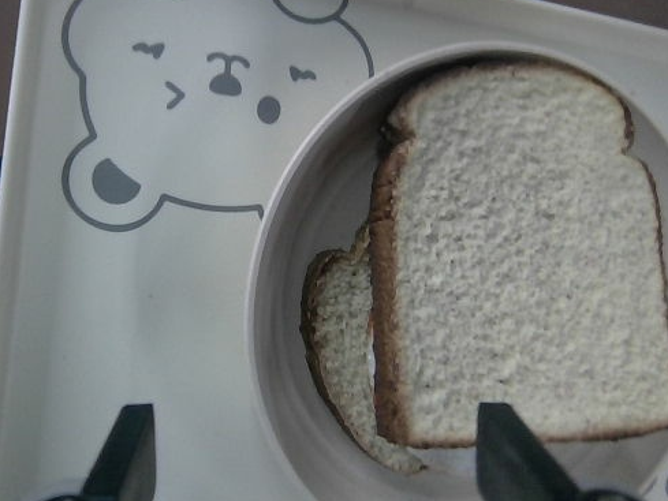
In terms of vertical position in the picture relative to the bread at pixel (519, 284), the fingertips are further down.
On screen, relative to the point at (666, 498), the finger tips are higher.
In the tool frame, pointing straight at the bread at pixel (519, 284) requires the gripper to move up.
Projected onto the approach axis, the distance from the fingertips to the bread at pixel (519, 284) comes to 6.3cm.
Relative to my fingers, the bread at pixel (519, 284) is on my right.
